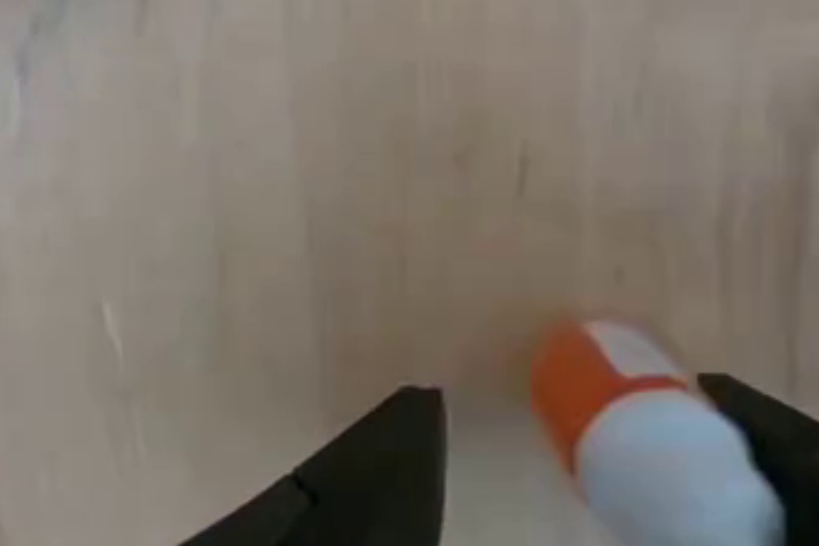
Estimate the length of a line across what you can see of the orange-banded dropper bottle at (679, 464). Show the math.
Physical span ≈ 1.6 cm
Edge pixels: (606, 525), (730, 422)
Span in the image = √((730 − 606)² + (525 − 422)²) = 161 px
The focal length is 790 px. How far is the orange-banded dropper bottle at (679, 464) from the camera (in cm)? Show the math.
Distance = focal length × physical span ÷ span in the image = 790 × 1.6 ÷ 161 = 7.9 cm
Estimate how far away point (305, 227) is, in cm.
9.6
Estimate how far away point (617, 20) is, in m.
0.093
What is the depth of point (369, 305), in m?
0.099
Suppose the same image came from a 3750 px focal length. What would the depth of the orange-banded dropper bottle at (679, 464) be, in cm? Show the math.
Distance = focal length × physical span ÷ span in the image = 3750 × 1.6 ÷ 161 = 37.3 cm
